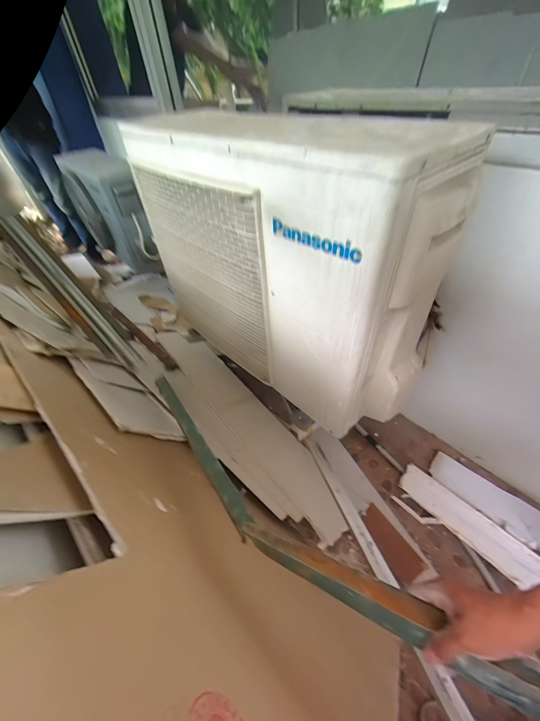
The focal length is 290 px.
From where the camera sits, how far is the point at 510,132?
0.599 m

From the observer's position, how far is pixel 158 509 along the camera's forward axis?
1.903 feet

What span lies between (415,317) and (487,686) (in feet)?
2.415

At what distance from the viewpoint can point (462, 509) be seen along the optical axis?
2.966 feet

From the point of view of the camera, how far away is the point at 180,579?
17.61 inches

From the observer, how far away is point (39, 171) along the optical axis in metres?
1.856

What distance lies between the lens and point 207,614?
16.85 inches

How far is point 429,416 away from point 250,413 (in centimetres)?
68.3

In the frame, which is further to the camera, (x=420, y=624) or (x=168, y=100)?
(x=168, y=100)

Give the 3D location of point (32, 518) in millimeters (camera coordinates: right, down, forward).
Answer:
(-375, 251, 452)

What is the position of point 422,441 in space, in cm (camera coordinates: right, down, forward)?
(58.9, 31.2, 110.4)

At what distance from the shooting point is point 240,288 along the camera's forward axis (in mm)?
729

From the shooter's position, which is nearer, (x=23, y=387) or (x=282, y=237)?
(x=282, y=237)

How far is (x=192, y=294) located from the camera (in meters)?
0.990

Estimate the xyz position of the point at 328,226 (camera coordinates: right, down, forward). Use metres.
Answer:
(0.094, -0.215, 0.458)

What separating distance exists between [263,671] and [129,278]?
217.1 centimetres

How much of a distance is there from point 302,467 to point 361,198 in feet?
2.791

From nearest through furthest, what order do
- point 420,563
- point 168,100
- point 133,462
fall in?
point 133,462 < point 420,563 < point 168,100

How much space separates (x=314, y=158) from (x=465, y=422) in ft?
3.308

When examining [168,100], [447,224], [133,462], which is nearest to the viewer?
[447,224]

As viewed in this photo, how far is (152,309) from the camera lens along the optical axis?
1553mm

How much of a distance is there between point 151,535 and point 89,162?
1.804 m
